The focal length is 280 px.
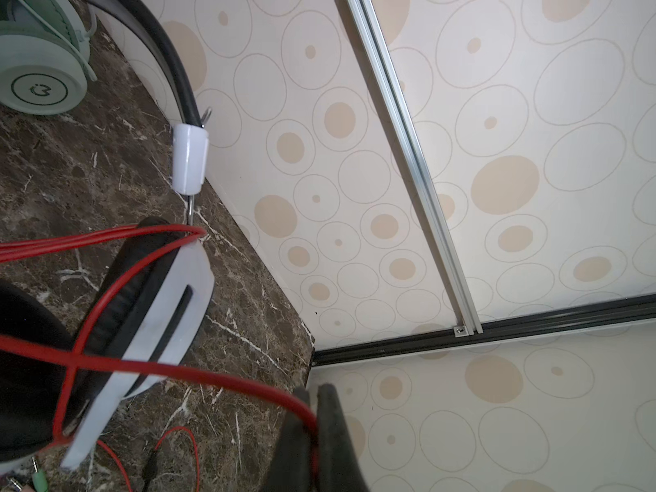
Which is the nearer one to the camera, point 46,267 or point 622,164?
point 46,267

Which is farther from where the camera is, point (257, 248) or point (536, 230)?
point (257, 248)

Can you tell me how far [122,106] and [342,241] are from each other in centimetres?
48.4

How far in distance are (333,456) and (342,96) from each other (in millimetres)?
513

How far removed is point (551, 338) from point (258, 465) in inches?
26.03

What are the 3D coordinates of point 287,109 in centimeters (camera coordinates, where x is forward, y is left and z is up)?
(51.3, 7.7, 24.0)

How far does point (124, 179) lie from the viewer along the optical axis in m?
0.43

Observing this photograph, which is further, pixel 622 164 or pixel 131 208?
pixel 622 164

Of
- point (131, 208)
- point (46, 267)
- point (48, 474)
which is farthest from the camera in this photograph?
point (131, 208)

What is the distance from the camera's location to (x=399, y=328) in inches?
29.41

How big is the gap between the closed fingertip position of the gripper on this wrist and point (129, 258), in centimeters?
10.8

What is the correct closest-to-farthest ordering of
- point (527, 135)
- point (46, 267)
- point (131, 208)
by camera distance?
point (46, 267) → point (131, 208) → point (527, 135)

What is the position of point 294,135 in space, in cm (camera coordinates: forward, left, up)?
(53.7, 6.7, 20.3)

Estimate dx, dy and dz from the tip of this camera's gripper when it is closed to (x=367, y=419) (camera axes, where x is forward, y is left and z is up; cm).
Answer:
(56.4, -9.8, -33.2)

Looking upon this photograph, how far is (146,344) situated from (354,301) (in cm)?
62.3

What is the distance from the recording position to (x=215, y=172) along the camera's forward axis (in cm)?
60.3

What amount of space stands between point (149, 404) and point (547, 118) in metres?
0.72

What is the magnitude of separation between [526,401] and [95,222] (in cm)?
80.6

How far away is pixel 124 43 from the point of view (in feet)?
1.61

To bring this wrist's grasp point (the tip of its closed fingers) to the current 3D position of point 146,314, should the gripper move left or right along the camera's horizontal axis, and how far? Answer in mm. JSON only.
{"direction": "left", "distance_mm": 83}

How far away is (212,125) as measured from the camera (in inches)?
21.67

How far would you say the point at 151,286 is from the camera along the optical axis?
0.435ft

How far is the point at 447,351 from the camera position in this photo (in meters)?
0.71

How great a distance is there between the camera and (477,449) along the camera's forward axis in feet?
1.75

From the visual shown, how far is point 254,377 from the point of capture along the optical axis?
1.863 feet

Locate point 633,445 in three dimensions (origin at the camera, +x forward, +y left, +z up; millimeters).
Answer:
(458, -477, -292)

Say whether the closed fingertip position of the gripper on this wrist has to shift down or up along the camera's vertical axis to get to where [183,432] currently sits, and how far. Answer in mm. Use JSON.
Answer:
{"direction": "down", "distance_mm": 215}
